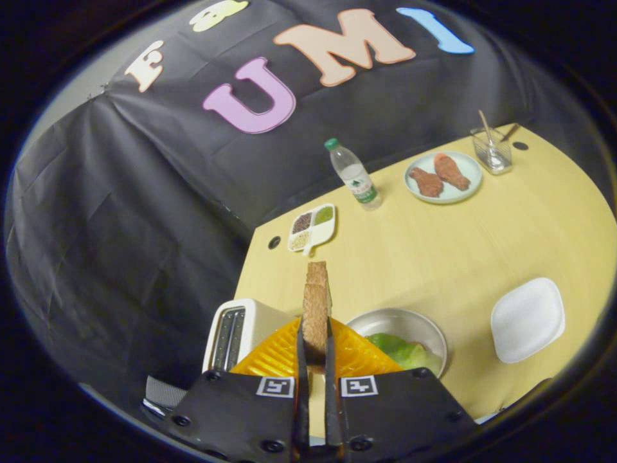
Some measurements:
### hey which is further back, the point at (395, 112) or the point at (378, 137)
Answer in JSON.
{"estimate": "point at (378, 137)"}

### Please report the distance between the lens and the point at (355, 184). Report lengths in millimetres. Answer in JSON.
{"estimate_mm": 490}

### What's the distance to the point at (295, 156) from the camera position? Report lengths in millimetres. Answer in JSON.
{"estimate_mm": 766}

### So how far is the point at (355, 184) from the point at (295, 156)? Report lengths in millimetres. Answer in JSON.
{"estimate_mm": 378}

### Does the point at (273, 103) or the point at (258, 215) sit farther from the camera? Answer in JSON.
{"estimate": "point at (258, 215)"}

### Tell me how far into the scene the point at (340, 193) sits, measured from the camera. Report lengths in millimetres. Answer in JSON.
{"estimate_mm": 714}

